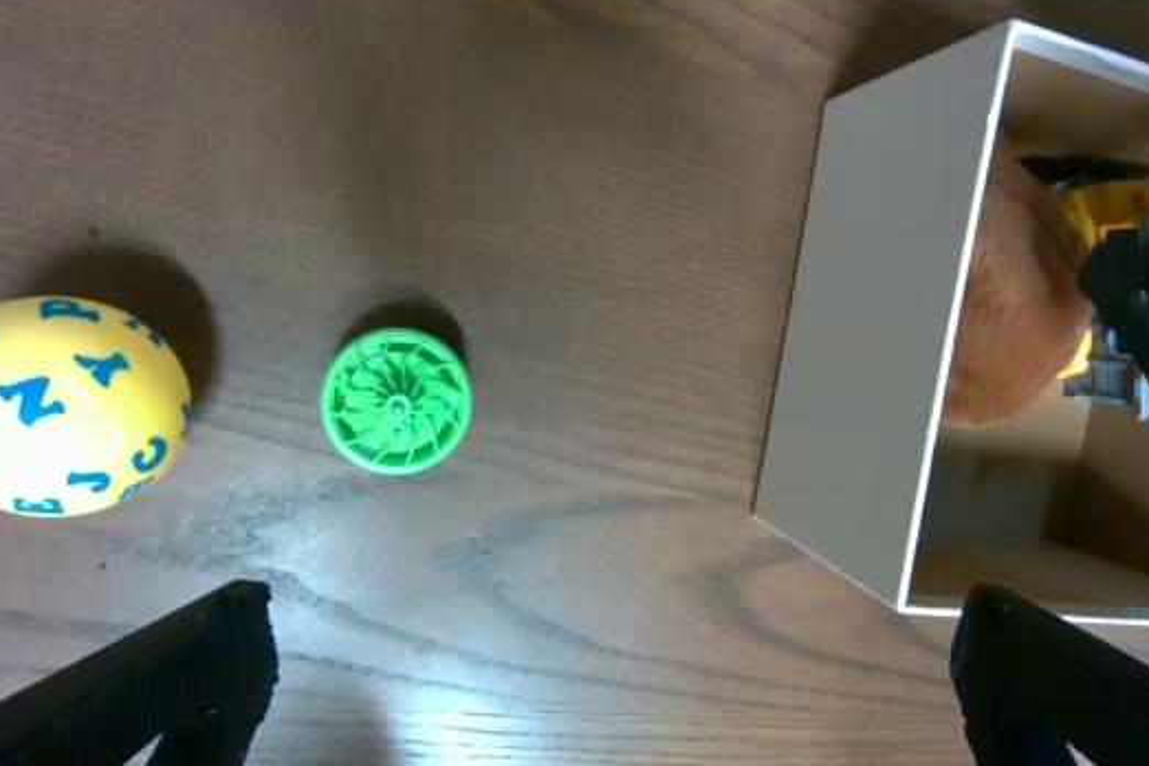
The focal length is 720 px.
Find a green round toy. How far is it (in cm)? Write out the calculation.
Position in the image: (399, 397)
Opposite edges: (322, 400), (472, 400)
Span in the image = 472 − 322 = 150 px
Real span ≈ 5.1 cm
Distance = focal length × real span ÷ span in the image = 720 × 5.1 ÷ 150 = 24.5 cm
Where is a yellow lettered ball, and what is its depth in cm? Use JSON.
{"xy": [47, 403], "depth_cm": 18.8}
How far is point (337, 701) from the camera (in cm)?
27.9
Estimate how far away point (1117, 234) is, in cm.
21.3
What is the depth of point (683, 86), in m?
0.294
